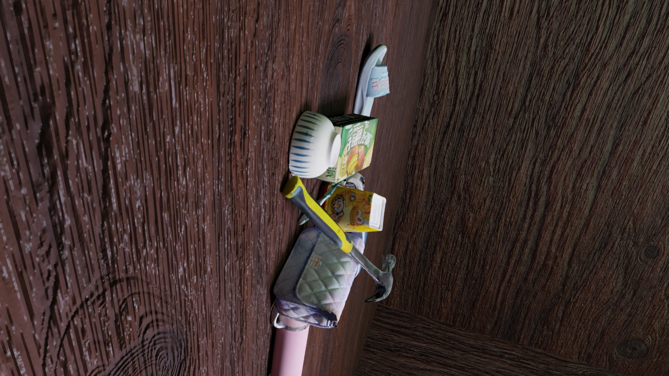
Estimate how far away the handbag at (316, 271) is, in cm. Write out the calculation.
Edges: (316, 227), (279, 322)
Physical span ≈ 19.6 cm
Apparent span = √((316 − 279)² + (322 − 227)²) = 102 px
Focal length ≈ 480 px
Distance = focal length × physical span / apparent span = 480 × 19.6 / 102 = 92.2 cm
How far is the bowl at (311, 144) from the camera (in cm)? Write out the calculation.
Edges: (311, 111), (311, 178)
Physical span ≈ 11.6 cm
Apparent span = 178 − 111 = 67 px
Distance = focal length × physical span / apparent span = 480 × 11.6 / 67 = 83.1 cm
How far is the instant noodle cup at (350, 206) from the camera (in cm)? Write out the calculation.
Edges: (323, 207), (385, 207)
Physical span ≈ 13.7 cm
Apparent span = 385 − 323 = 62 px
Distance = focal length × physical span / apparent span = 480 × 13.7 / 62 = 106.1 cm
